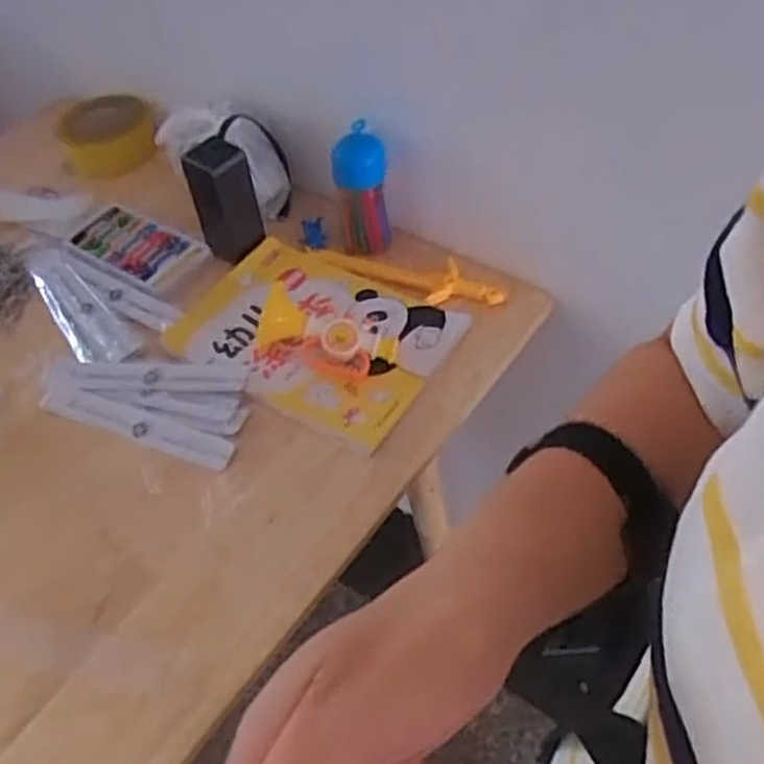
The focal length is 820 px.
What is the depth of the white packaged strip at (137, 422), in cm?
75.3
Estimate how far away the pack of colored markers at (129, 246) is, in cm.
90.6
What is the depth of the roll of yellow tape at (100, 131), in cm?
102.2
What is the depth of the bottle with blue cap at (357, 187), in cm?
82.5
